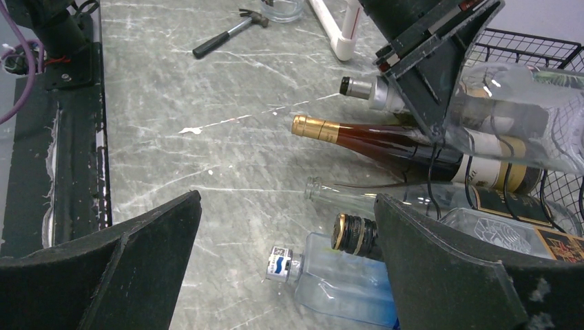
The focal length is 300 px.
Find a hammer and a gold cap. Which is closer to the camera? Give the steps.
Hammer: pixel (254, 18), depth ≈ 60.3 cm
Gold cap: pixel (310, 127), depth ≈ 40.0 cm
Comparison: 40.0 < 60.3
Answer: gold cap
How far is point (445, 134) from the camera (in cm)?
28.2
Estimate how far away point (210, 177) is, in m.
0.420
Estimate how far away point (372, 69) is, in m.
0.557
